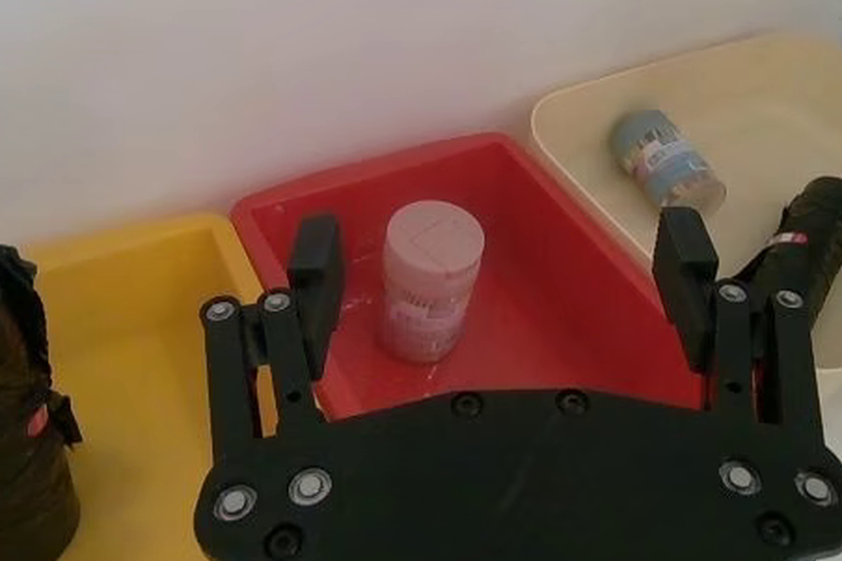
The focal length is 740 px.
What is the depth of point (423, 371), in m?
0.42
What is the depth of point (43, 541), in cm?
29.1
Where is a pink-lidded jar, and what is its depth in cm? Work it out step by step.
Location: (433, 235)
Edge pixels: (415, 360), (441, 202)
Apparent size = sqrt((441 - 415)^2 + (360 - 202)^2) = 160 px
Real size ≈ 9.1 cm
Distance from the camera = focal length * real size / apparent size = 740 * 9.1 / 160 = 42.1 cm
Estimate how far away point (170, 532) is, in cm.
32.3
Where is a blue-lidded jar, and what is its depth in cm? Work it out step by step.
Location: (649, 142)
Edge pixels: (641, 187), (690, 144)
Apparent size = sqrt((690 - 641)^2 + (187 - 144)^2) = 65 px
Real size ≈ 5.0 cm
Distance from the camera = focal length * real size / apparent size = 740 * 5.0 / 65 = 56.9 cm
